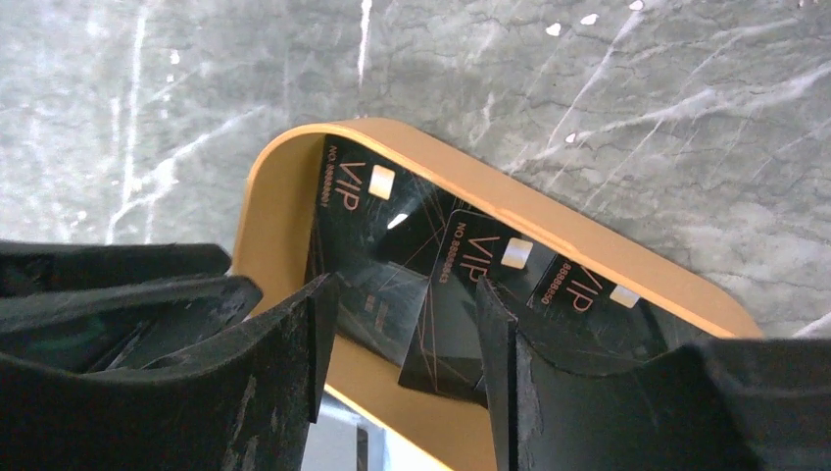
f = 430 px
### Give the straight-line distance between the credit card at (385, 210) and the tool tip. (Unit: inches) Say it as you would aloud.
One inch.

